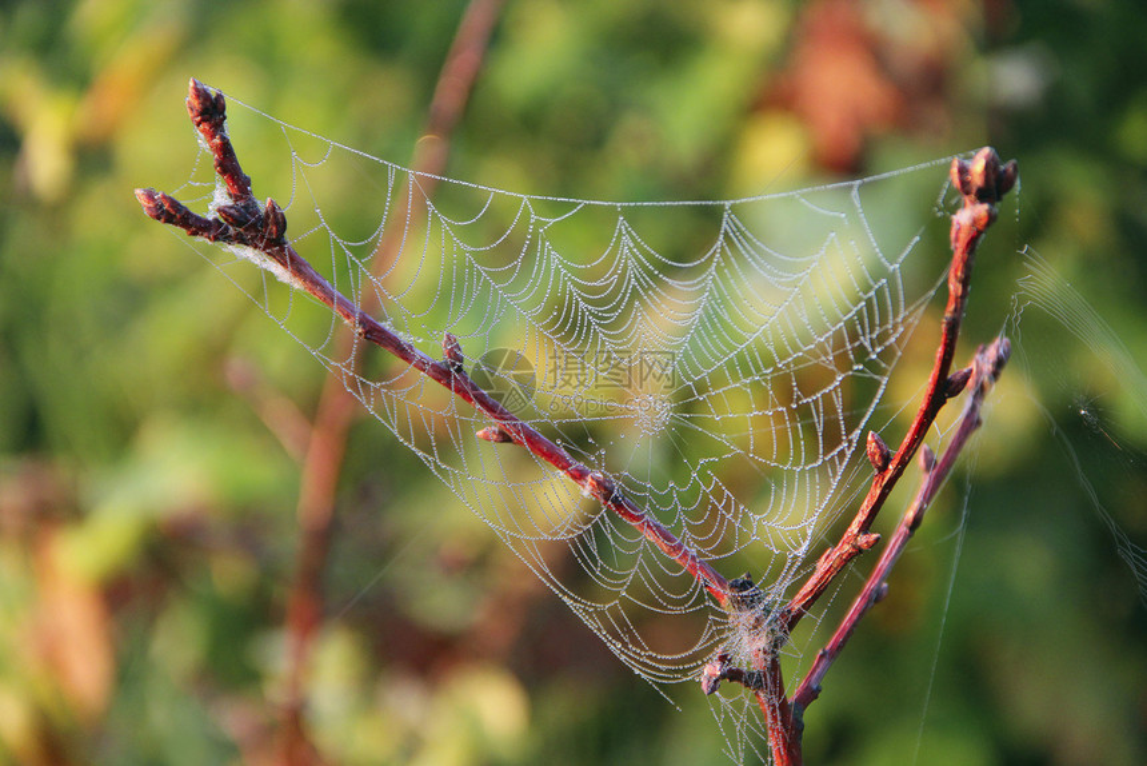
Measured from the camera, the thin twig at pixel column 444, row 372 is 24.3 centimetres away.
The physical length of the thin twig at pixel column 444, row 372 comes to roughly 12.0 centimetres.
